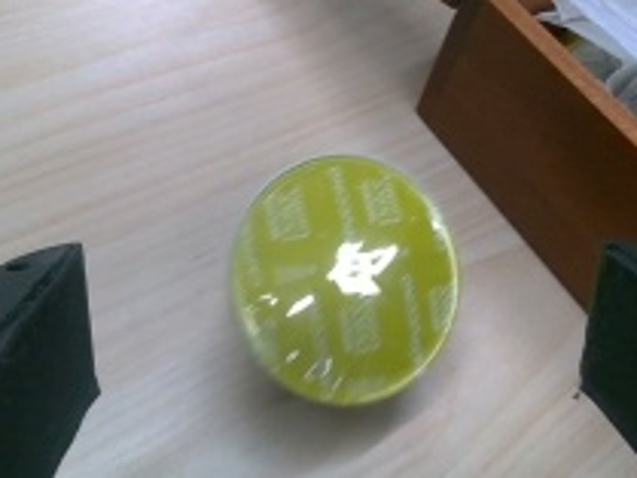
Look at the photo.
Query: Tell me how far into the scene the spot at x=117, y=257 sits, measured from the camera. (Unit: millimetres) Roughly is fine. Just the number.
Result: 169
Query: what is distance of the yellow-green capsule located at x=345, y=278 to the camera
(Unit: millimetres) Roughly is fine. Just the number.
Result: 136
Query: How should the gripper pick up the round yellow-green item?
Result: Grip gently by its sides
Query: Can you tell how far the spot at x=382, y=123 is from the camera in millimetres? Roughly is fine. Just the number.
Result: 208
Query: Find out if the spot at x=330, y=476 is farther than 370 mm from the camera
Yes or no?
Result: no
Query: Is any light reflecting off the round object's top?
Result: Yes, bright glare spots
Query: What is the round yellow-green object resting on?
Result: A light wood-grain surface
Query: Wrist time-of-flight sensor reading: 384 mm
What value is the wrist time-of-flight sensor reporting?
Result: The wrist time-of-flight sensor reads 384 mm.
